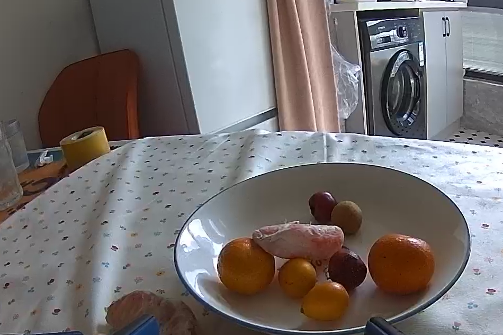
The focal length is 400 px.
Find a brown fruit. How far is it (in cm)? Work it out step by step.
Position in the image: (346, 216)
Opposite edges: (334, 206), (360, 227)
Size in pixels = √((360 - 334)² + (227 - 206)²) = 33 px
Real size ≈ 2.7 cm
Depth = focal length × real size / size in pixels = 400 × 2.7 / 33 = 32.7 cm
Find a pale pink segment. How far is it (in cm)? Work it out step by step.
Position in the image: (298, 240)
Opposite edges: (297, 257), (298, 222)
Size in pixels = √((298 - 297)² + (257 - 222)²) = 35 px
Real size ≈ 2.3 cm
Depth = focal length × real size / size in pixels = 400 × 2.3 / 35 = 26.3 cm
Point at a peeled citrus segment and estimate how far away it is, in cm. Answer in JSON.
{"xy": [174, 327], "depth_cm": 23.2}
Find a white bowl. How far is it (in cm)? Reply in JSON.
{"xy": [407, 200], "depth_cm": 30.6}
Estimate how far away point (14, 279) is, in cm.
33.1
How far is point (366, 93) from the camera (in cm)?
160.0
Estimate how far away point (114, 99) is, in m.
1.109
